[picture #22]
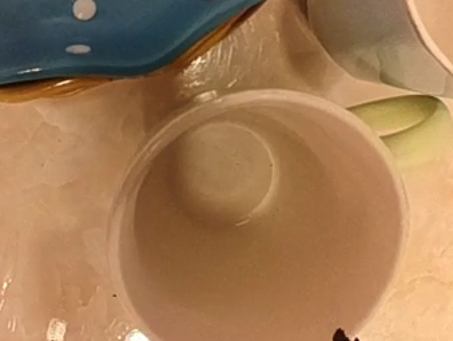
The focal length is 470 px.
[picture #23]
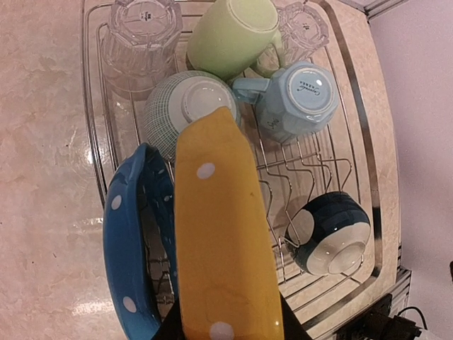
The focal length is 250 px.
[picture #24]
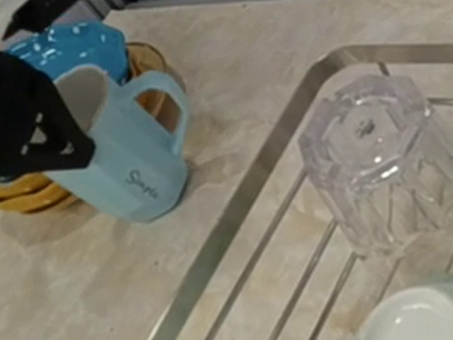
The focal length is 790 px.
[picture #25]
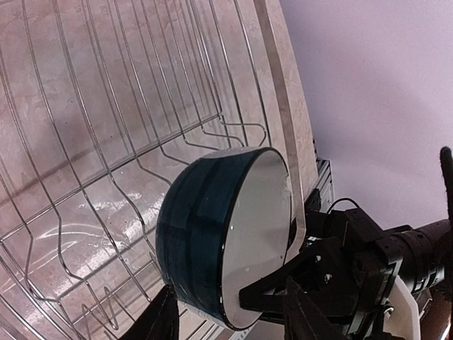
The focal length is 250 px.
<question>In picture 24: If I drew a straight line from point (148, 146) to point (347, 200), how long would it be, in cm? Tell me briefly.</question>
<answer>Looks like 24.2 centimeters.</answer>
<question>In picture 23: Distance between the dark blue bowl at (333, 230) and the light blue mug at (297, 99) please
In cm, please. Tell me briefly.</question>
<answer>~14.4 centimeters</answer>
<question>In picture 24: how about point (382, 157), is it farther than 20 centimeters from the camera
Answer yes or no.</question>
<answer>yes</answer>
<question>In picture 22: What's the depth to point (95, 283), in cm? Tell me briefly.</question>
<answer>I'd estimate 22.2 centimeters.</answer>
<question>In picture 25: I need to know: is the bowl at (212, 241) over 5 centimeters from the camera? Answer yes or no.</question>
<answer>yes</answer>
